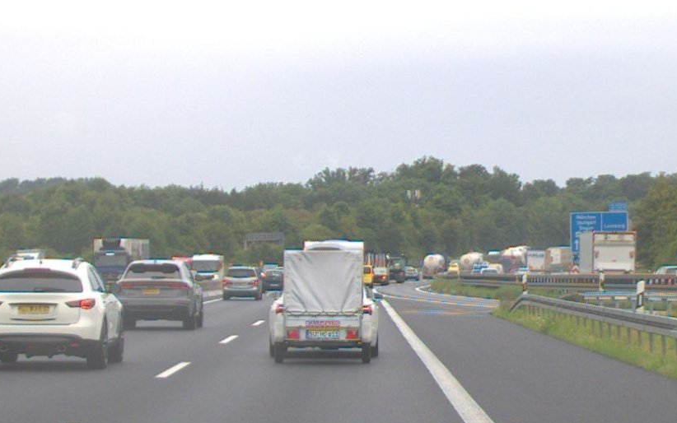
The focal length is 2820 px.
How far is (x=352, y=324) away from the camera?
43.7 meters

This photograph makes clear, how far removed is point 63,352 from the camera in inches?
1630

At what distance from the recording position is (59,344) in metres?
40.5

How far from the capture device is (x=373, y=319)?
4368 centimetres

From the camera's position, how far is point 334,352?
44286 millimetres

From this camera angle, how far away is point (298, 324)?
1756 inches
